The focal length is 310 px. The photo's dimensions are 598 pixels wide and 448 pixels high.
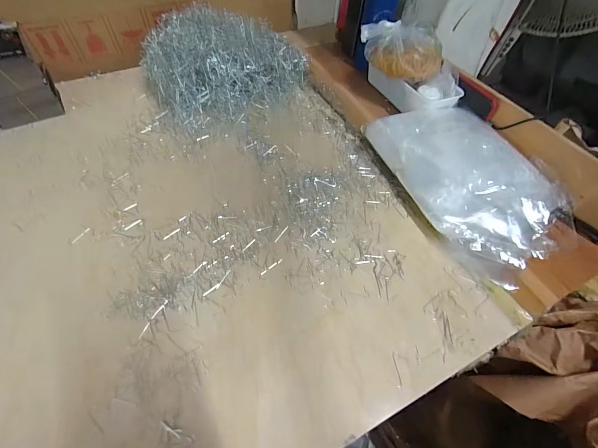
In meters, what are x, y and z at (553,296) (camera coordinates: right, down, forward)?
(0.334, 0.095, 0.411)

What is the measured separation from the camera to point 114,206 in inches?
18.05

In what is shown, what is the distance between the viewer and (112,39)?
2.079 feet

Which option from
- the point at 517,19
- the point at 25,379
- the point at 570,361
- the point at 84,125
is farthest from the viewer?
the point at 517,19

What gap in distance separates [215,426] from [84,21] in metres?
0.727

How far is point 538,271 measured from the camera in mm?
420

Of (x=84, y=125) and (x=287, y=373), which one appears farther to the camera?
(x=84, y=125)

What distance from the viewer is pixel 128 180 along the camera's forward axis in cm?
48.8

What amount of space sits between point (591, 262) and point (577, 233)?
4.3 cm

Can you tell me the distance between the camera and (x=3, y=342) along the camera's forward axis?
1.119ft

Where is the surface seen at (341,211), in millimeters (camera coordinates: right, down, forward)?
(64, -19, 475)

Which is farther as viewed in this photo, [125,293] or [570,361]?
[570,361]

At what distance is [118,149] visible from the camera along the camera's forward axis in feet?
1.742

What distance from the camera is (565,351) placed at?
0.423 m

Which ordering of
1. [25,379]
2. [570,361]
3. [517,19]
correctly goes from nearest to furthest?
[25,379], [570,361], [517,19]

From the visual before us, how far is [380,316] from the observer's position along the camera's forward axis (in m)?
0.383

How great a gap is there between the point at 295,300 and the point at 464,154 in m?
0.338

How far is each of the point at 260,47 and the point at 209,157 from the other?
0.235m

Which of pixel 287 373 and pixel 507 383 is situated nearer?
pixel 287 373

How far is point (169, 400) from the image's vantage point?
1.045ft

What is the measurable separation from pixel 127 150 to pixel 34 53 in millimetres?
295

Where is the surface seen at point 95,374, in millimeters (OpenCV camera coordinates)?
(-214, 158, 329)

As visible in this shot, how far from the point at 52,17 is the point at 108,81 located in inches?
4.97
